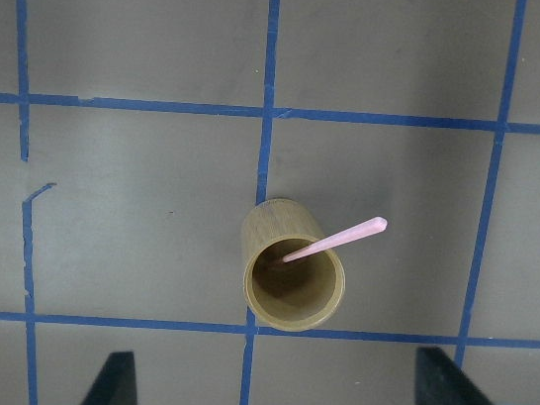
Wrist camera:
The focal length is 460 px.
1. tool tip to the cylinder at 294,296, distance please
Measure in cm. Format: JSON
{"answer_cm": 27.0}
